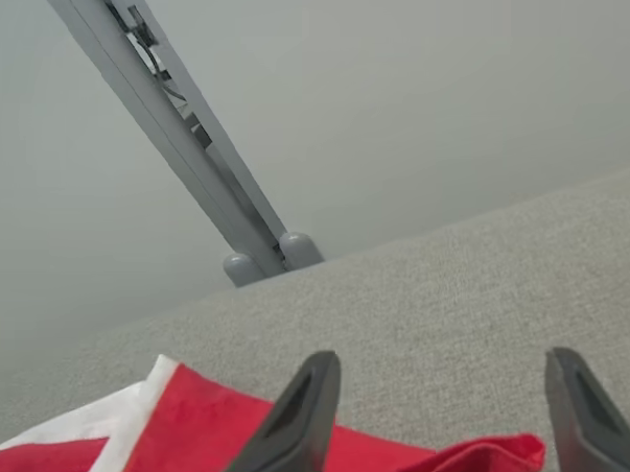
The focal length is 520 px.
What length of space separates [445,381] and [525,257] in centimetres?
9.1

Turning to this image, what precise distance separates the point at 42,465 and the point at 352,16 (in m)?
0.437

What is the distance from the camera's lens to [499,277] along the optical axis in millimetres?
254

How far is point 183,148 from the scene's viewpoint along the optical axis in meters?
0.613

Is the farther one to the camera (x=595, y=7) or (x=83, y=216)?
(x=83, y=216)

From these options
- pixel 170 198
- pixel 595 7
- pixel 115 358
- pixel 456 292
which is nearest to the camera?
pixel 456 292

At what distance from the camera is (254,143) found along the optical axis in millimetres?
611

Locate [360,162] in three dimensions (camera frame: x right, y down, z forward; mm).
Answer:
(52, -81, 597)

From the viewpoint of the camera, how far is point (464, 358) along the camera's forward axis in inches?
8.47

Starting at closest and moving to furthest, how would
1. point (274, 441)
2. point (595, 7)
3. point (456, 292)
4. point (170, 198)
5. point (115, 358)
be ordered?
point (274, 441), point (456, 292), point (115, 358), point (595, 7), point (170, 198)

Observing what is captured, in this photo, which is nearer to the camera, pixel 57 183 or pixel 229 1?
pixel 229 1

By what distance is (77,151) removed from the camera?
24.97 inches

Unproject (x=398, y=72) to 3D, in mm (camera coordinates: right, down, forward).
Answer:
(83, -160, 532)

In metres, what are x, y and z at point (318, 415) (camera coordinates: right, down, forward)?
(0.000, 0.031, 0.088)

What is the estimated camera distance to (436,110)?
545 mm

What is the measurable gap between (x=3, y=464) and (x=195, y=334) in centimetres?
13.0

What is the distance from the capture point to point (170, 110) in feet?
1.932

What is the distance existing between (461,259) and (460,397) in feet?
0.342

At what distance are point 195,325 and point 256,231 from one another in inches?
12.45

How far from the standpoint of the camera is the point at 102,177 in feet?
2.120

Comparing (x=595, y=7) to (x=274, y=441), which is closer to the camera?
(x=274, y=441)

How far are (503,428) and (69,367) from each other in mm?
317

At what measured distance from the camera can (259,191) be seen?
2.113ft
